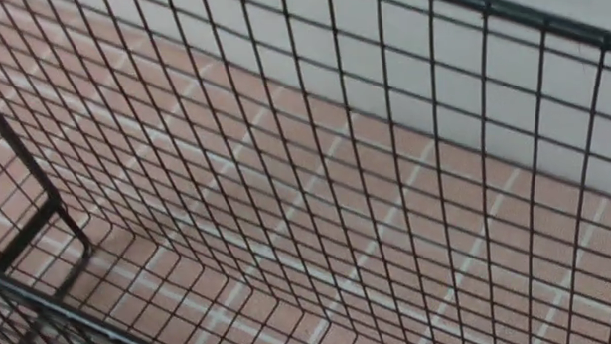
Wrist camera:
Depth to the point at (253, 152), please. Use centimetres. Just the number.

50.3

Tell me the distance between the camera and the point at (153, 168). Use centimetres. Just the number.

51.0

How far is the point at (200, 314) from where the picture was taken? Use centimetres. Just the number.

44.1

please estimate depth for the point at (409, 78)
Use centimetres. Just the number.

47.0

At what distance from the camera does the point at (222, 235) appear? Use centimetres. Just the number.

46.9

